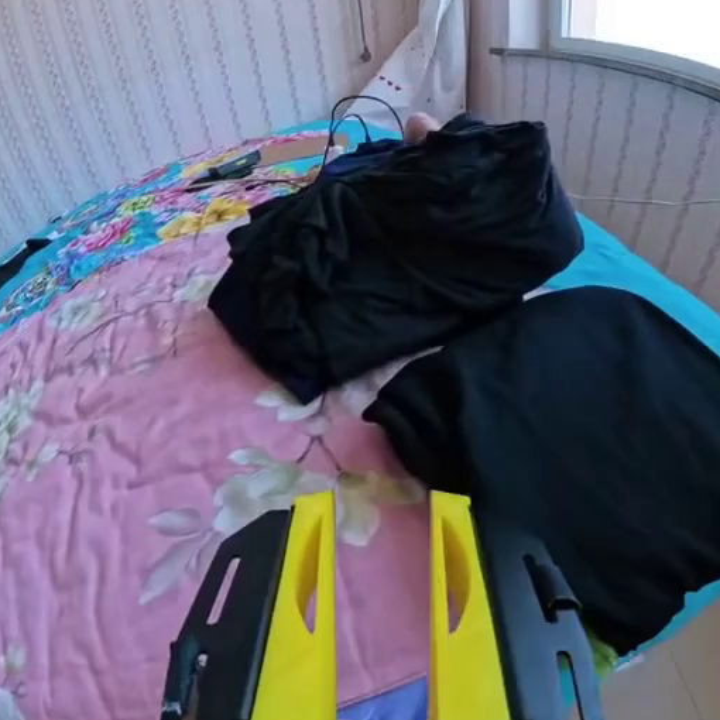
Operator: When you look at this photo, can you tell me which of the two, pixel (484, 657) or pixel (165, 383), is positioned farther away from the camera that took it?
Robot: pixel (165, 383)
Operator: Pixel (130, 428) is less than 50 cm from camera, true?
Robot: yes
Operator: If I'm looking through this camera, how far away is pixel (147, 435) in cm?
Robot: 34.6
Operator: Please tell me the depth of pixel (105, 483) as seen from the camera. Measure in cm.
Robot: 30.7
Operator: Depth-wise, which is further back, pixel (167, 360) or pixel (420, 292)?
Robot: pixel (167, 360)
